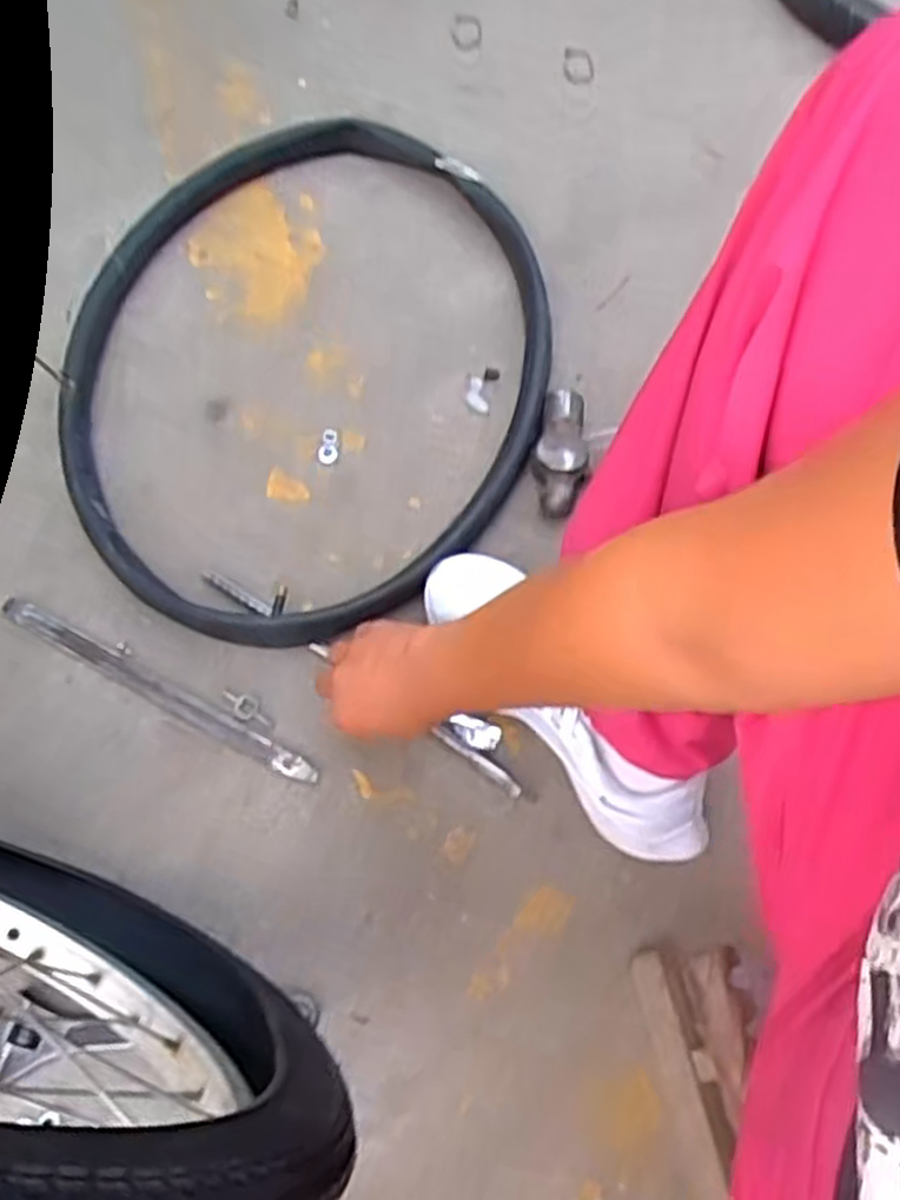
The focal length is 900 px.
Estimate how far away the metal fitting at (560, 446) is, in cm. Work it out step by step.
Edge pixels: (560, 389), (560, 519)
Physical size ≈ 10.8 cm
Apparent size = 519 - 389 = 130 px
Distance from the camera = focal length × physical size / apparent size = 900 × 10.8 / 130 = 74.8 cm
